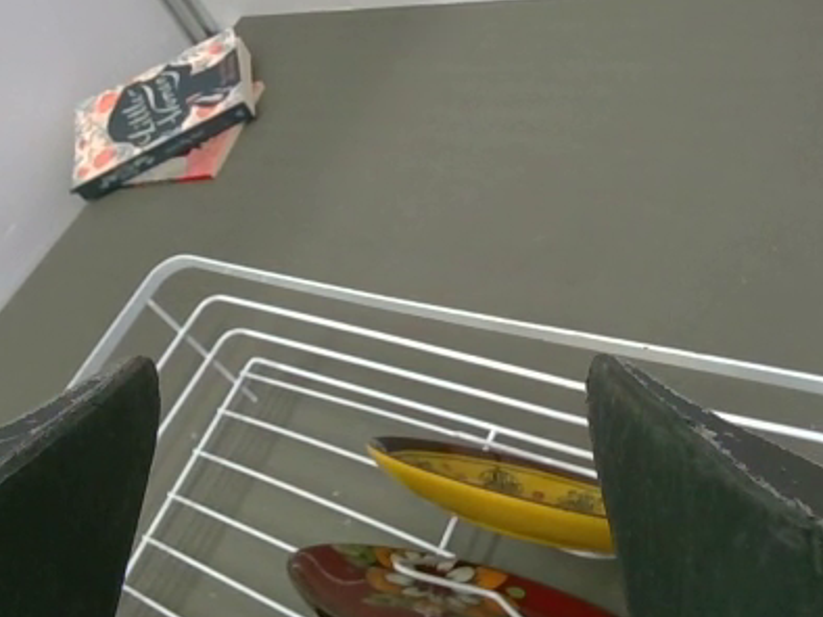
[request] Looking at this photo, which direction (right or left) should the gripper shift to line up with the yellow plate at pixel <468, 494>?
[reply] Right
[request] Does a forward translation of 1.2 in leave the gripper's fingertips short of the point level with the yellow plate at pixel <468, 494>? (yes/no)
[reply] Yes
